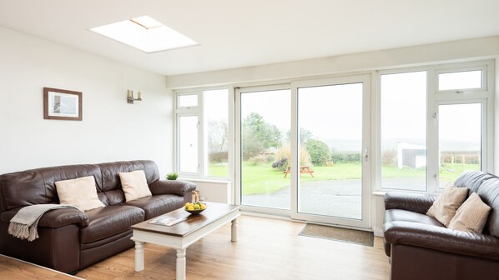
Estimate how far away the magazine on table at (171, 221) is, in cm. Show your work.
Edge pixels: (150, 221), (183, 221)
Real span ≈ 34.0 cm
Apparent span = 183 − 150 = 33 px
Focal length ≈ 270 px
Distance = focal length × real span ÷ apparent span = 270 × 34.0 ÷ 33 = 278.2 cm
